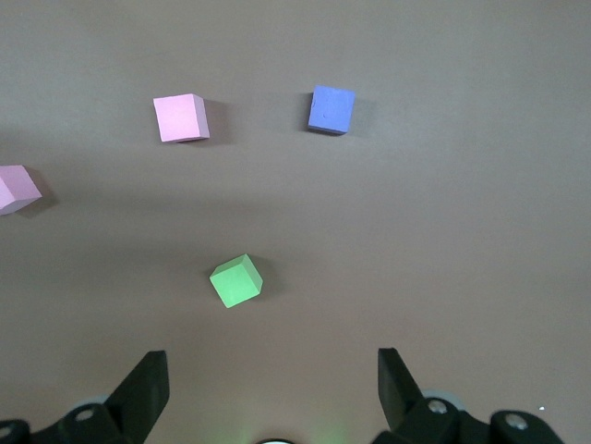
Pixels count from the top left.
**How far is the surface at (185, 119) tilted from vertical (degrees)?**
88

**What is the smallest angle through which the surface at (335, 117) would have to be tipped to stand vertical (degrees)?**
88

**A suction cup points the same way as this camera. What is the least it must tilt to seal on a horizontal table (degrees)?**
11

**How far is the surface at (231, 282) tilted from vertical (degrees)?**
89

